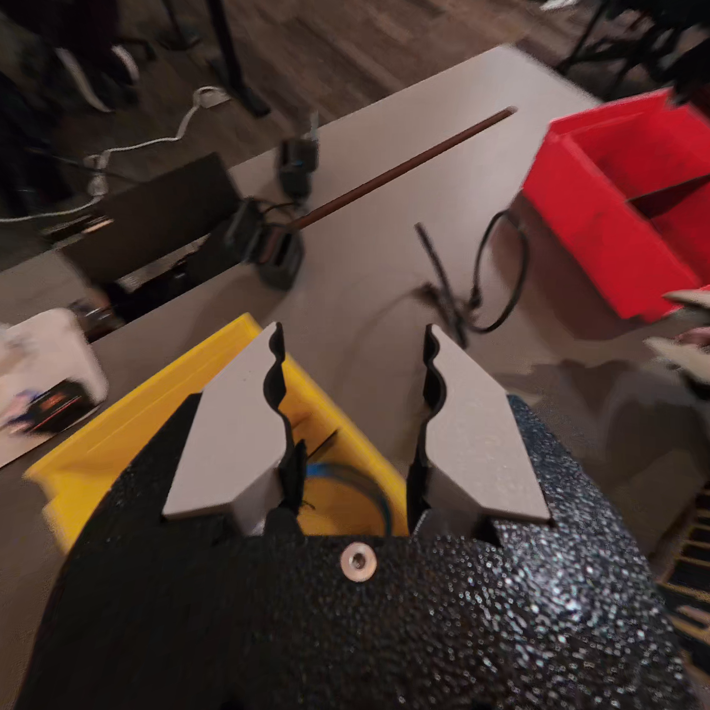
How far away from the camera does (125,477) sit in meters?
0.07

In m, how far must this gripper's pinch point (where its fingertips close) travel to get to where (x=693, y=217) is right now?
0.62

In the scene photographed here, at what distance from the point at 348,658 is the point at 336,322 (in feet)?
1.23

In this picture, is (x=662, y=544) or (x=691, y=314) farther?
(x=662, y=544)

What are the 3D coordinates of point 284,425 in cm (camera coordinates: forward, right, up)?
(8.0, -1.9, -1.9)

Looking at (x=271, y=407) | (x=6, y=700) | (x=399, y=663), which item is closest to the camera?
(x=399, y=663)

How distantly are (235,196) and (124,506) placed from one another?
51.2 cm

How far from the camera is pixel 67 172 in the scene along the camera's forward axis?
136.7cm

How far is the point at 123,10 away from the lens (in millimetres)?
1892

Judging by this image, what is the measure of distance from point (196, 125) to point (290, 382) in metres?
1.89

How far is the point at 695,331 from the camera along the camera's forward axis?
12.34 inches

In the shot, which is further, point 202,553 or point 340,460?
point 340,460

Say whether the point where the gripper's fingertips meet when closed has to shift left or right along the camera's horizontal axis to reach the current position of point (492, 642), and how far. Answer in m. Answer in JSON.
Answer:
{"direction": "right", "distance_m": 0.019}

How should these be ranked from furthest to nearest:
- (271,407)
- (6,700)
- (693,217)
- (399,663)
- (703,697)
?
1. (693,217)
2. (6,700)
3. (703,697)
4. (271,407)
5. (399,663)

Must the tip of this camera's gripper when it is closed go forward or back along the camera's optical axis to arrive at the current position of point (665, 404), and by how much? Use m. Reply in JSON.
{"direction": "forward", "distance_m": 0.223}

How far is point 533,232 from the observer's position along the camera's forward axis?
469 millimetres

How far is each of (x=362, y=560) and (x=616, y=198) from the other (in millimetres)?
494

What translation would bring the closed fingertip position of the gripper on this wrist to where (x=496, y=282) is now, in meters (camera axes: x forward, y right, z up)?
(0.283, 0.207, 0.090)

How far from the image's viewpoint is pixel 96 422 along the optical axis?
0.25 m

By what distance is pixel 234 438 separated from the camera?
7.6cm

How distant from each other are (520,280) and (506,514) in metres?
0.42

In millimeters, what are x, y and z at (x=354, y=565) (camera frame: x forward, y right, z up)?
(52, 0, -37)

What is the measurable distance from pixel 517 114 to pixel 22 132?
186.8 cm

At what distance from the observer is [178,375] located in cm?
28.1

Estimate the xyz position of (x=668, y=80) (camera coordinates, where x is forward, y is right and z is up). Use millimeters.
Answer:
(1520, 1597, 1399)

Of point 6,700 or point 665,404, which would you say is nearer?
point 6,700

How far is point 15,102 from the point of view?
4.066 ft
